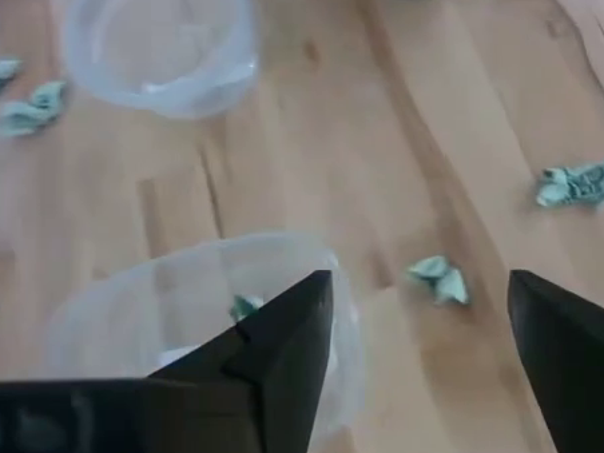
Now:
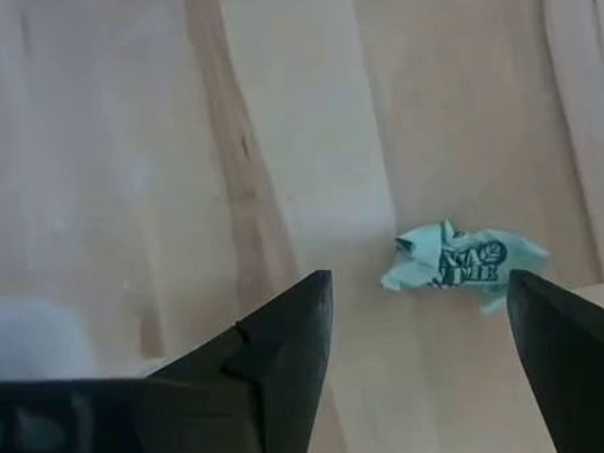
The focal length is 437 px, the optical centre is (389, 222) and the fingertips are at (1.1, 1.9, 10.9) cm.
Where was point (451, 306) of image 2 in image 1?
[576, 214]
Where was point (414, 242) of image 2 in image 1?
[554, 171]
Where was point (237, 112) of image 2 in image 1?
[424, 133]
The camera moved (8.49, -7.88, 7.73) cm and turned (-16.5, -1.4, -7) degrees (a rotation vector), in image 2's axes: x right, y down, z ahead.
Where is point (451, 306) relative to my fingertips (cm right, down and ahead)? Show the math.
In image 1: (576, 214)
Lens distortion: small
Without the rotation = (576, 214) rotated by (16.5, 1.4, 7) degrees = (604, 109)
Parallax in y = 109 - 306 = -197 px
Pixels from centre = 109 - 222 = -113 px
Depth = (focal length × move down - pixels from centre × move ahead) / parallax = (437 × (-7.88) - (-113) × 7.73) / (-197) = (-3443.56 - (-873.49)) / (-197) = -2570.07 / (-197) = 13.0 cm
Right of the camera = (x - centre x) × depth / focal length = (451 - 389) × 13.0 / 437 = 1.8 cm
Down from the camera = (y - centre y) × depth / focal length = (306 - 222) × 13.0 / 437 = 2.5 cm
From the fingertips = (right, down, depth) - fingertips = (1.8, 2.5, 13.0) - (1.1, 1.9, 10.9) = (0.7, 0.6, 2.1) cm
Between the fingers? no
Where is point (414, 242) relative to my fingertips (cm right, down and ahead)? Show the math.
In image 1: (554, 171)
Lens distortion: small
Without the rotation = (554, 171) rotated by (16.5, 1.4, 7) degrees = (593, 58)
Parallax in y = 58 - 242 = -184 px
Pixels from centre = 58 - 222 = -164 px
Depth = (focal length × move down - pixels from centre × move ahead) / parallax = (437 × (-7.88) - (-164) × 7.73) / (-184) = (-3443.56 - (-1267.72)) / (-184) = -2175.84 / (-184) = 11.8 cm
Right of the camera = (x - centre x) × depth / focal length = (414 - 389) × 11.8 / 437 = 0.7 cm
Down from the camera = (y - centre y) × depth / focal length = (242 - 222) × 11.8 / 437 = 0.5 cm
From the fingertips = (right, down, depth) - fingertips = (0.7, 0.5, 11.8) - (1.1, 1.9, 10.9) = (-0.4, -1.4, 0.9) cm
Between the fingers? maybe
